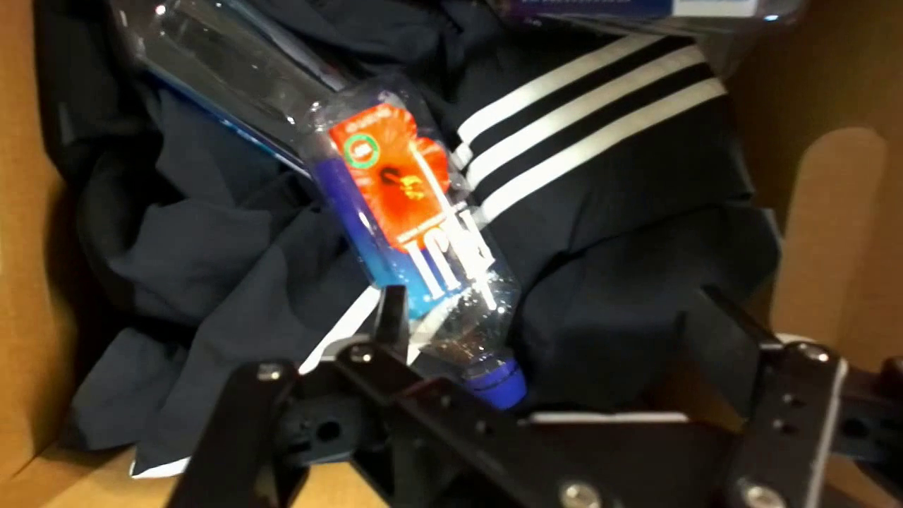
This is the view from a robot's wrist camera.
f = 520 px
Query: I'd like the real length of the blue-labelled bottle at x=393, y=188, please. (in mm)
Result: 179
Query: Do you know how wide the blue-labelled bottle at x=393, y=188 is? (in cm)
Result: 6.1
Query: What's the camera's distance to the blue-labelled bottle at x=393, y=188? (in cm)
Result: 24.3
